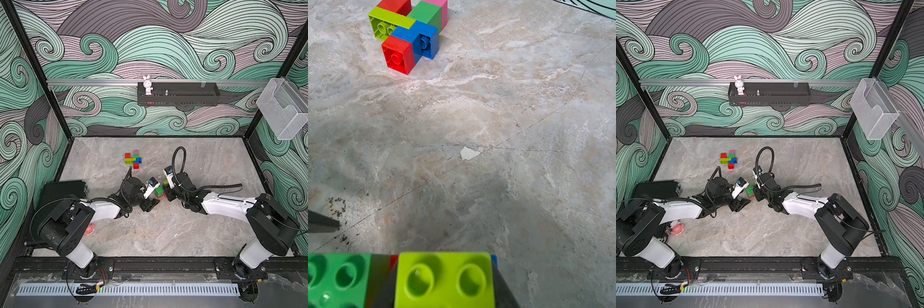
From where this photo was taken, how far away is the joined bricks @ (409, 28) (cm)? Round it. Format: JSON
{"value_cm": 25}
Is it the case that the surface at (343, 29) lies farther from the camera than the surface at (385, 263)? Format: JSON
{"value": true}
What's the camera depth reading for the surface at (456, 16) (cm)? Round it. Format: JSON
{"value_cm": 32}
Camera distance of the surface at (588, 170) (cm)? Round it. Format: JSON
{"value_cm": 23}
